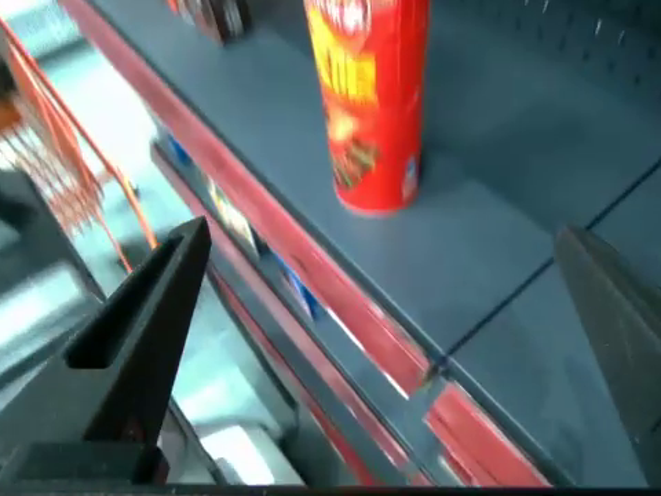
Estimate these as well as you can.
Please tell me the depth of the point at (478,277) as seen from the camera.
30.3 cm
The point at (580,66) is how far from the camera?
40.3 cm
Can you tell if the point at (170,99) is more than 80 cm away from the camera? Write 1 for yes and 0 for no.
0
